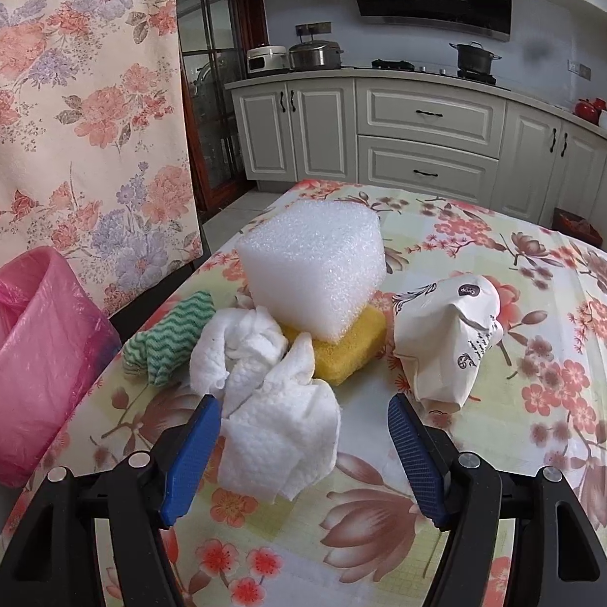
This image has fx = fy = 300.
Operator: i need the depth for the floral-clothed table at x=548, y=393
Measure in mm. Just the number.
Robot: 151
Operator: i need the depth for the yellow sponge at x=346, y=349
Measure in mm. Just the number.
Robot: 160
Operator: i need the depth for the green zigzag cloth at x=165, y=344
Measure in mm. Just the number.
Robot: 178
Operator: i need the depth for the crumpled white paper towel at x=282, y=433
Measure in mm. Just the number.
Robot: 122
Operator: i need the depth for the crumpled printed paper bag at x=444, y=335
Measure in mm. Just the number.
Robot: 146
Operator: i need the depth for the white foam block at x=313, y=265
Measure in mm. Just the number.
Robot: 133
